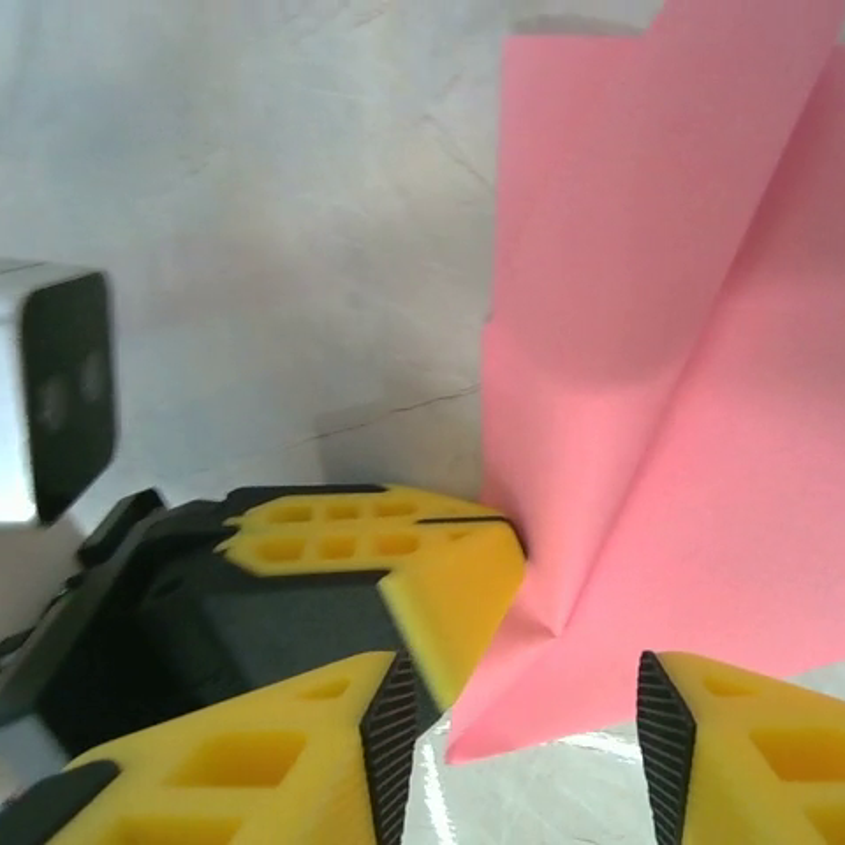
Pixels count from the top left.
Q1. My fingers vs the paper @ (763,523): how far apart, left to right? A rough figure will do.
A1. Around 5 centimeters to the right.

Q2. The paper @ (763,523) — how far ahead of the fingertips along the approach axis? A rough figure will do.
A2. 5 centimeters more.

